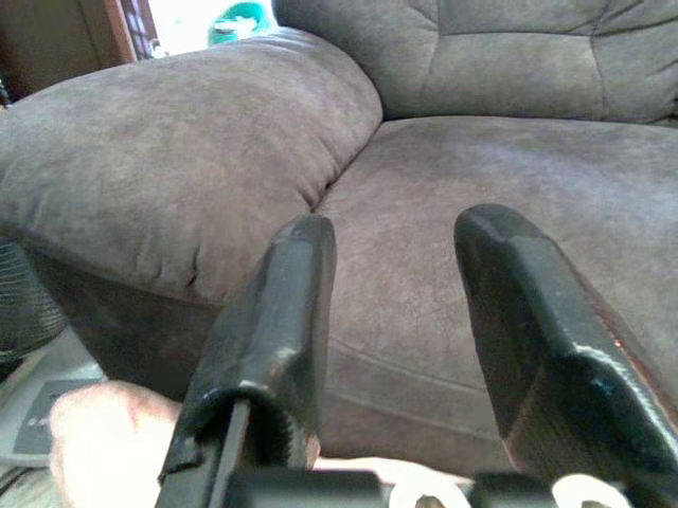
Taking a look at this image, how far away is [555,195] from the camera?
0.414 metres

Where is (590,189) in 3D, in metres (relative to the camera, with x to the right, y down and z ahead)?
(0.249, -0.052, 0.418)

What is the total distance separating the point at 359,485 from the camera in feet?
0.165

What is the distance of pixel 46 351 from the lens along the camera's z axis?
740mm

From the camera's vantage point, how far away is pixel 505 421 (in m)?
0.075

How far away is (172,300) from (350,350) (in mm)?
146

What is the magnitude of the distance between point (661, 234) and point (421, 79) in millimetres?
442

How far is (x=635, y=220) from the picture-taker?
0.378 metres

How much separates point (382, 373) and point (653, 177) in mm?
353

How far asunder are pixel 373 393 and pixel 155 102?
299 millimetres

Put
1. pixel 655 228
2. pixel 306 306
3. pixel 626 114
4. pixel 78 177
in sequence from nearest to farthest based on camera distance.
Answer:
pixel 306 306, pixel 78 177, pixel 655 228, pixel 626 114

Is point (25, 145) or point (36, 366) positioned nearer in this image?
point (25, 145)

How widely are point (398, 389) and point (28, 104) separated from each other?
0.368 m

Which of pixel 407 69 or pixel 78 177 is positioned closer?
pixel 78 177

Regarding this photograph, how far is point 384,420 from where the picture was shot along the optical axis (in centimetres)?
35.0

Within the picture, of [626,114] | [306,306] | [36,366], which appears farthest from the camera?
[36,366]

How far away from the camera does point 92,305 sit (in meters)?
0.383

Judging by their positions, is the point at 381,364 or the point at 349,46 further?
the point at 349,46

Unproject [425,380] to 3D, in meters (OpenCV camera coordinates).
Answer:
(0.069, 0.107, 0.331)

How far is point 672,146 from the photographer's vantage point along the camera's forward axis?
525mm

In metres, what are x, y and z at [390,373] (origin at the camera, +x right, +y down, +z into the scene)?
(0.042, 0.103, 0.336)

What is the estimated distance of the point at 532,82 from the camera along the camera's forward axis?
2.166 feet

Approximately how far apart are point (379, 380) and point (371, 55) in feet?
1.798
